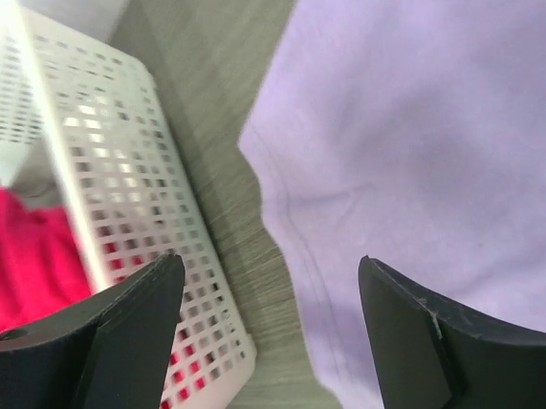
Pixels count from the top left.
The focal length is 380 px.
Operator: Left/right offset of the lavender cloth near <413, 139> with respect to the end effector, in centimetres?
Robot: 6.8 to the right
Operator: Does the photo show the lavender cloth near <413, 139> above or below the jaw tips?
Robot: above
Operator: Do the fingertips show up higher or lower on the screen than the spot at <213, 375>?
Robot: higher
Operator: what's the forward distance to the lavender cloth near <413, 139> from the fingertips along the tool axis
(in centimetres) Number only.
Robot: 6.2
